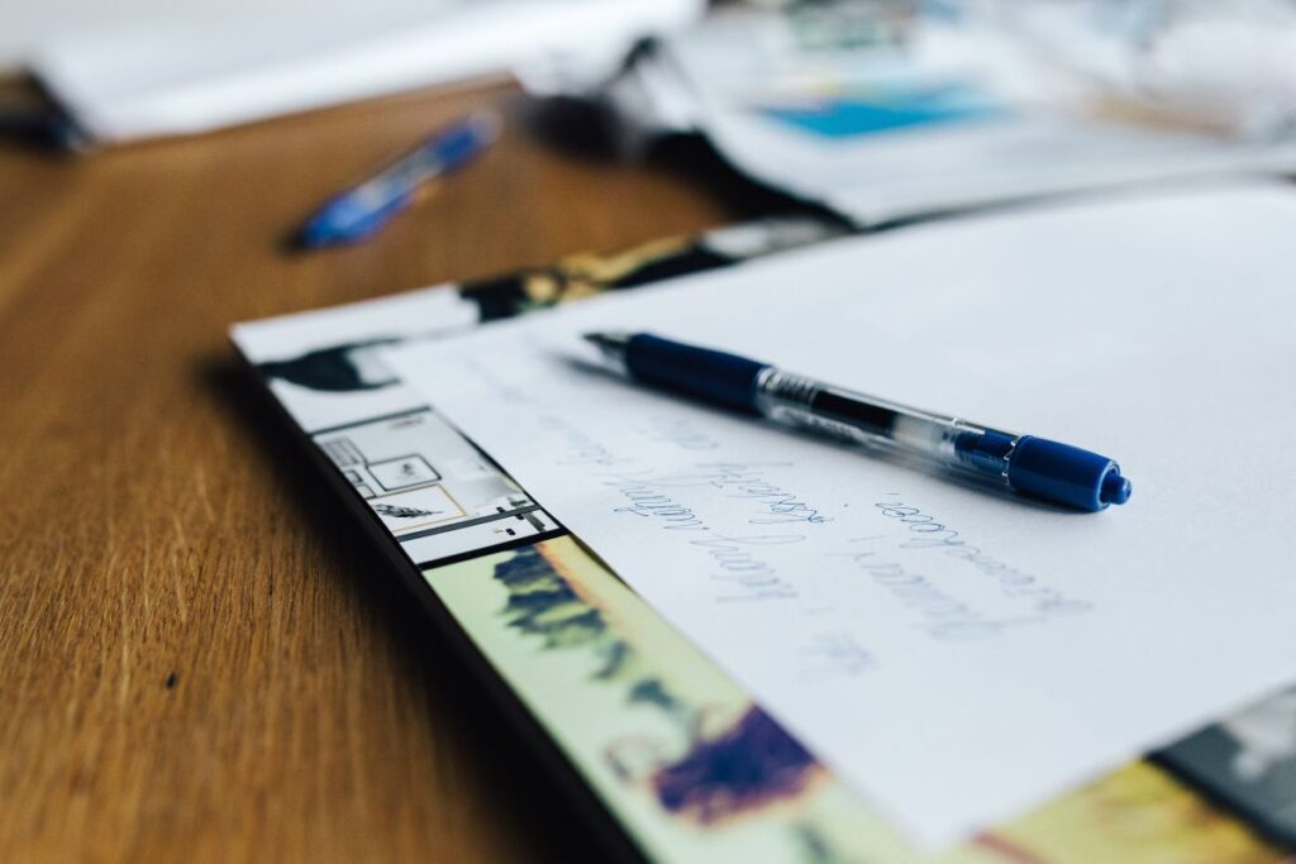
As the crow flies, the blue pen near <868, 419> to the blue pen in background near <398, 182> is 30.7 centimeters.
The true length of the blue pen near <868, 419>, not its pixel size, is 12.7 centimeters.
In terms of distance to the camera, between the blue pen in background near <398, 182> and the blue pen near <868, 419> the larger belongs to the blue pen in background.
